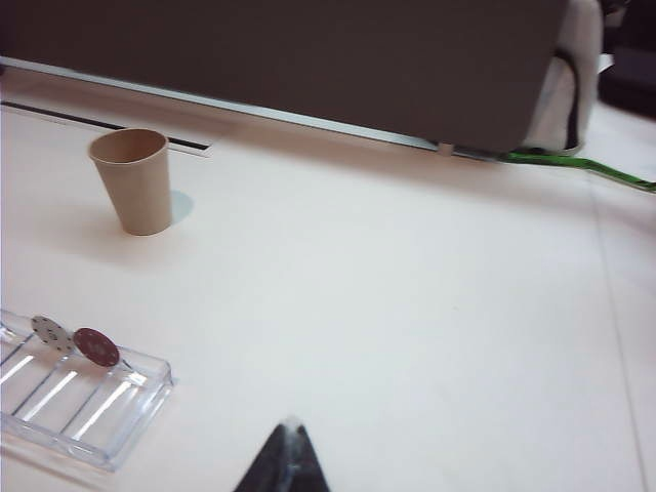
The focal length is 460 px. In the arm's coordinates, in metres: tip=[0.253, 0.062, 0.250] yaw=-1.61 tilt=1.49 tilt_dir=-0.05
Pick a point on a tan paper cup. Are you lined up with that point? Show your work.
Tan paper cup: at (133, 181)
Spot straight below the gripper: below the picture
Offset right in the picture ≈ -0.185 m
Offset up in the picture ≈ 0.348 m
Picture right, in the arm's axes = (cos(yaw), sin(yaw)) = (cos(-1.61), sin(-1.61)) = (-0.039, -0.999)
Picture up, in the arm's axes = (-sin(yaw), cos(yaw)) = (0.999, -0.039)
Move = offset right × picture right + offset up × picture up = -0.185 × (-0.039, -0.999) + 0.348 × (0.999, -0.039) = (0.355, 0.171) m
Goal = tip + move = (0.253, 0.062) + (0.355, 0.171) = (0.608, 0.233) m
Length of the move = √(0.355² + 0.171²) = 0.394 m
Lined up (within 0.02 m)? 0.394 ≥ 0.02, so no
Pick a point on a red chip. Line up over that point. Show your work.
Red chip: at (98, 349)
Spot straight below the gripper: below the picture
Offset right in the picture ≈ -0.169 m
Offset up in the picture ≈ 0.193 m
Picture right, in the arm's axes = (cos(yaw), sin(yaw)) = (cos(-1.61), sin(-1.61)) = (-0.039, -0.999)
Picture up, in the arm's axes = (-sin(yaw), cos(yaw)) = (0.999, -0.039)
Move = offset right × picture right + offset up × picture up = -0.169 × (-0.039, -0.999) + 0.193 × (0.999, -0.039) = (0.199, 0.161) m
Goal = tip + move = (0.253, 0.062) + (0.199, 0.161) = (0.452, 0.223) m
Length of the move = √(0.199² + 0.161²) = 0.256 m
Lined up already (within 0.02 m)? 0.256 ≥ 0.02, so no
